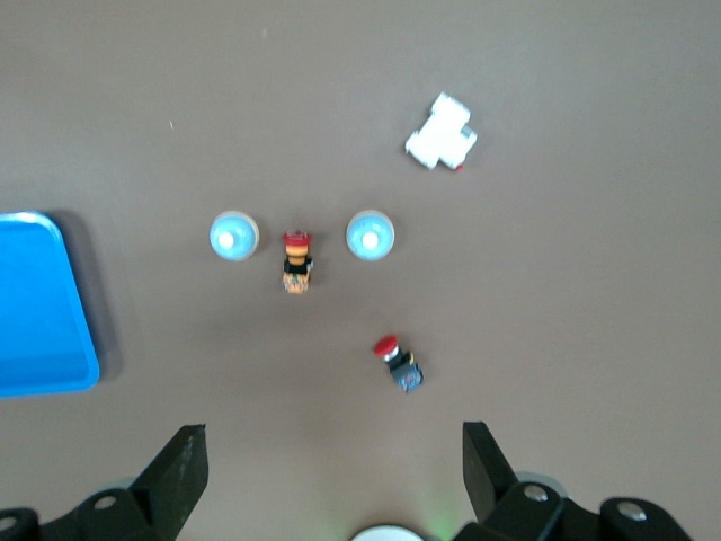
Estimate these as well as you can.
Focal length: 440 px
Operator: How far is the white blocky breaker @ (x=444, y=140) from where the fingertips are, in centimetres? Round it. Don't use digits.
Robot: forty-three centimetres
